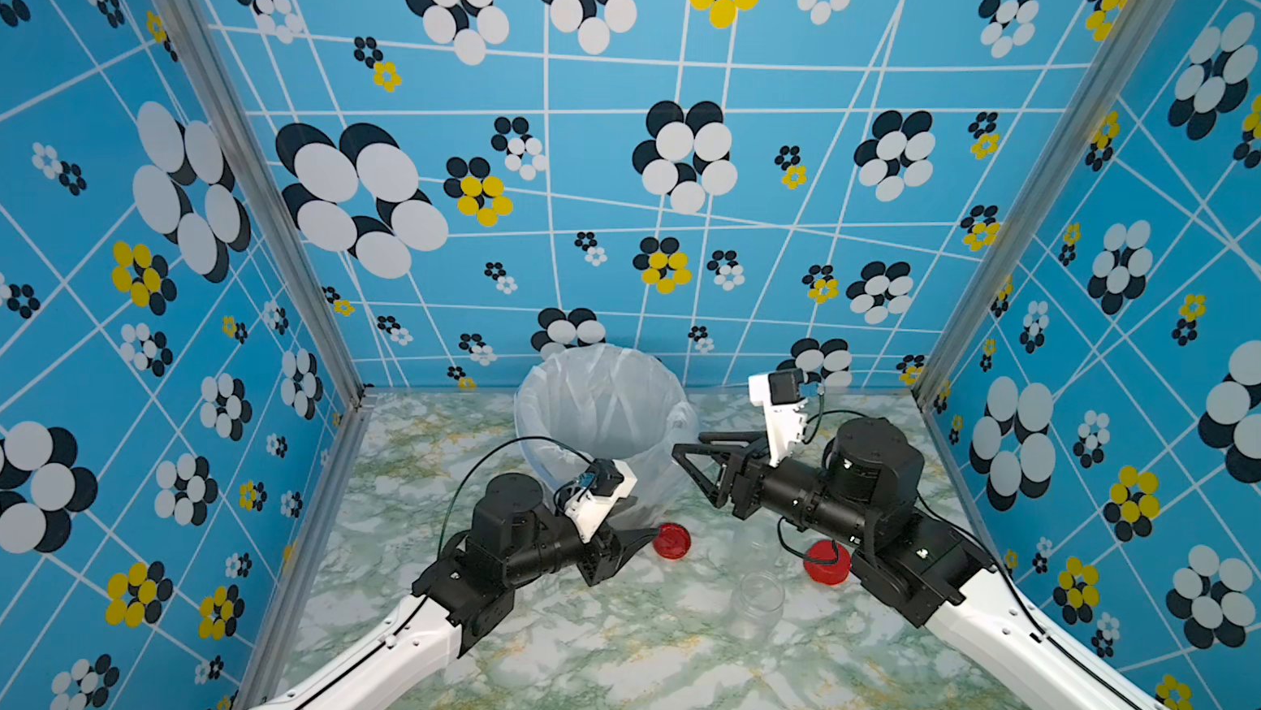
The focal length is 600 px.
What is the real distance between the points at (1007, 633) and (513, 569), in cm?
43.4
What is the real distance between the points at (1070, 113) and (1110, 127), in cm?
5.5
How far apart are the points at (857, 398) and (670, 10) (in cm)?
78.3
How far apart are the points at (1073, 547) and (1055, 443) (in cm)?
15.7
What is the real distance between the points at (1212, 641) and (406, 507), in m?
1.11
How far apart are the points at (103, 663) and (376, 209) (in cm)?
71.8
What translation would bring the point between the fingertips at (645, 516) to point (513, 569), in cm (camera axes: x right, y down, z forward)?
-14.6, 4.2, -11.0
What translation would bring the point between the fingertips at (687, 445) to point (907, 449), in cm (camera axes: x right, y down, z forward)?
15.9, 0.3, -16.5
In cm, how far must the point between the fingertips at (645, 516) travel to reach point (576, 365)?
29.1
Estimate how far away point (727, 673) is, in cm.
87.1
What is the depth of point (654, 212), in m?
0.98
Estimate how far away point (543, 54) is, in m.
0.81
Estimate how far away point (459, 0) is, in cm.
75.8
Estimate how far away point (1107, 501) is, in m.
0.82
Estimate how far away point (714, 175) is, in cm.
92.5
